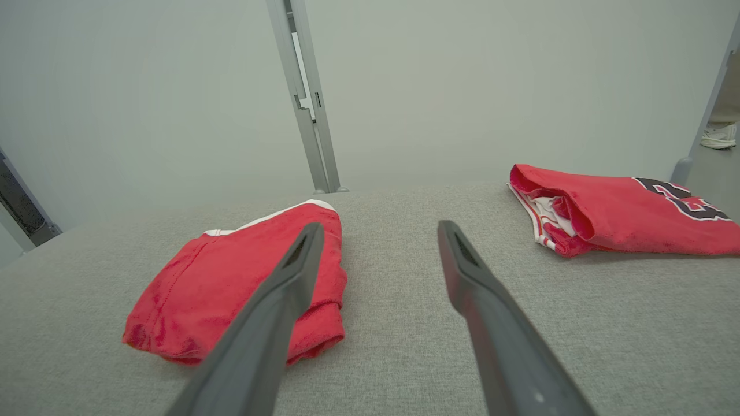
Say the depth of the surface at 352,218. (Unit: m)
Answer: about 0.392 m
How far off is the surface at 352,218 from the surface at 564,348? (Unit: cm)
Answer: about 26.6 cm
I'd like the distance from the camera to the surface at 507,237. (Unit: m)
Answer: about 0.313 m
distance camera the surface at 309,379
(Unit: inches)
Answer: about 8.1 in
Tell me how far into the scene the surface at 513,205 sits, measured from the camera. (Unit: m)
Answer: about 0.374 m
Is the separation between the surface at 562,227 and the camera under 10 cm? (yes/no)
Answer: no
